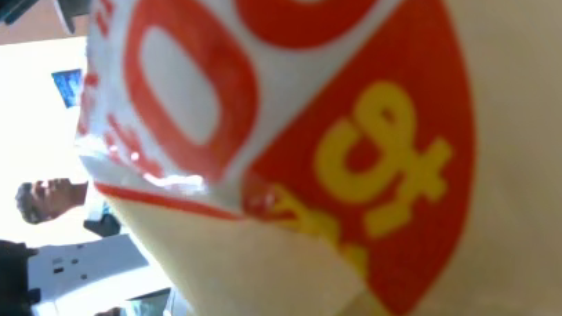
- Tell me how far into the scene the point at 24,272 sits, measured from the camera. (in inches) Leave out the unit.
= 16.3
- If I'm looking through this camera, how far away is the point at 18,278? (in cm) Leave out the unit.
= 40.9
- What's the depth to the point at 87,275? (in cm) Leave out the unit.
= 42.1
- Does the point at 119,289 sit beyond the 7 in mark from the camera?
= yes
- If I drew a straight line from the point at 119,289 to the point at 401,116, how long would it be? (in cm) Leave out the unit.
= 42.3
